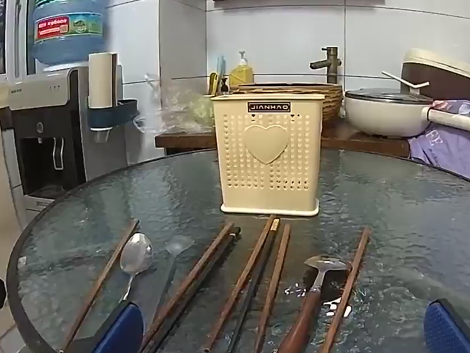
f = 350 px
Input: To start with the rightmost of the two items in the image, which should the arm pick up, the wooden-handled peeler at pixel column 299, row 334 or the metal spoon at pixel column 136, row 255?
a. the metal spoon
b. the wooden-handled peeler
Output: b. the wooden-handled peeler
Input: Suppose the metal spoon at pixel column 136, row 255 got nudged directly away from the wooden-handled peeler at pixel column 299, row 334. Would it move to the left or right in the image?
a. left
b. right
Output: a. left
